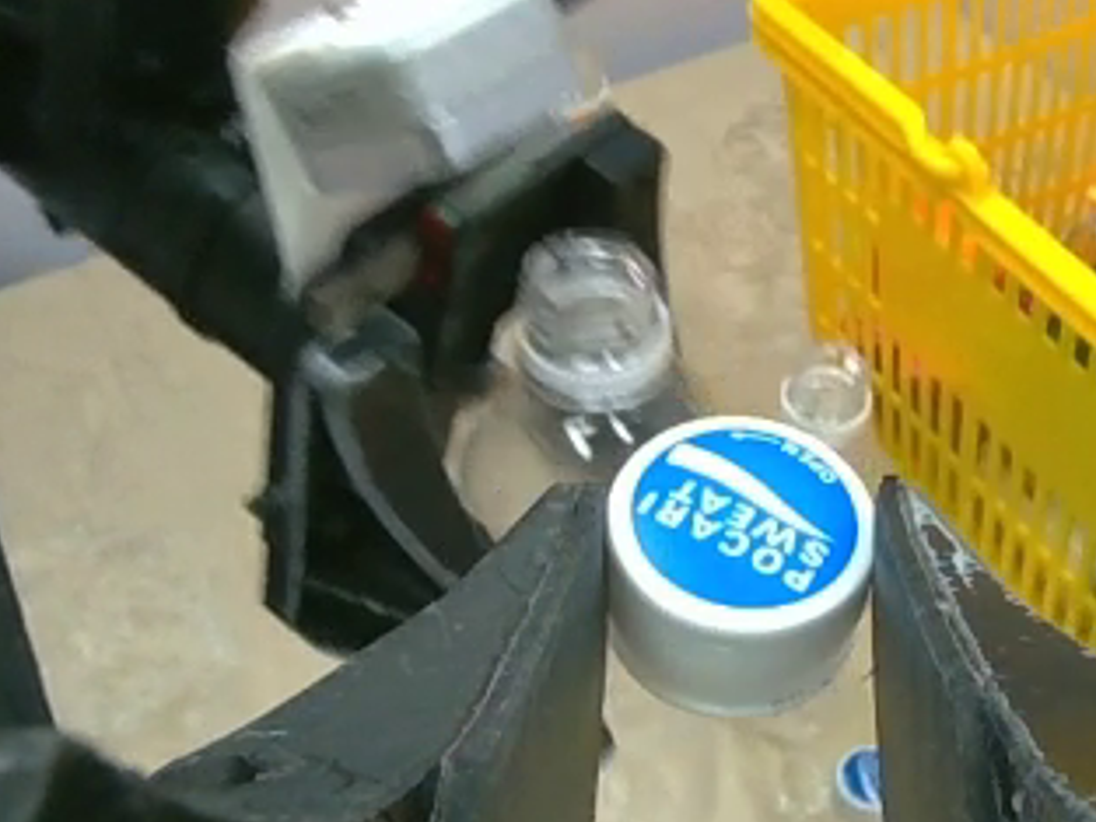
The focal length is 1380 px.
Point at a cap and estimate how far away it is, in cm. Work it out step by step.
Pixel: (737, 515)
Edge pixels: (740, 417), (740, 715)
Size in pixels = 715 - 417 = 298 px
Real size ≈ 3.1 cm
Distance from the camera = focal length × real size / size in pixels = 1380 × 3.1 / 298 = 14.4 cm
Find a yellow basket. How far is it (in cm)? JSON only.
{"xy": [1055, 26], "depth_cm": 68.7}
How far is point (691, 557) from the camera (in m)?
0.14
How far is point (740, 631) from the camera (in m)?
0.13
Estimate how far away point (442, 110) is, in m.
0.23
